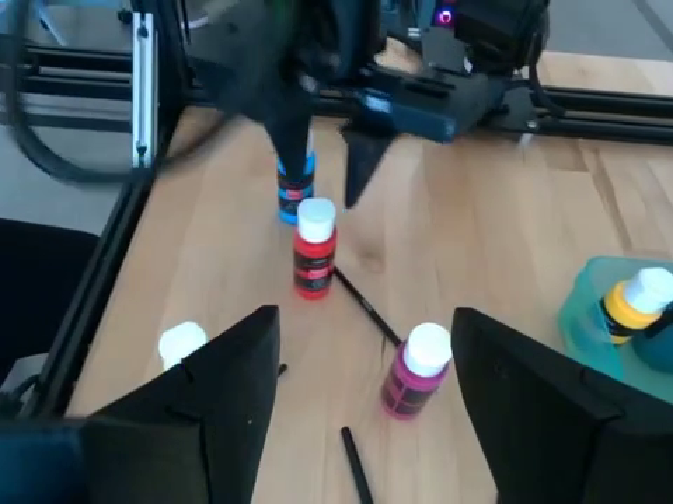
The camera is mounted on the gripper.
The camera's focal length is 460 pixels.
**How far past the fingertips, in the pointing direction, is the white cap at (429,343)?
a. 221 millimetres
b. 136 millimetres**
b

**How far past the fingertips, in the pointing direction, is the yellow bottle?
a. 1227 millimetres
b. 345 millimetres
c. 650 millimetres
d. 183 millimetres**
d

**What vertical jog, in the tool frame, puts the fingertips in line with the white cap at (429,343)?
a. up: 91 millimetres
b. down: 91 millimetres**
b

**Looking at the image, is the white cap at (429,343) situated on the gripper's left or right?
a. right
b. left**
a

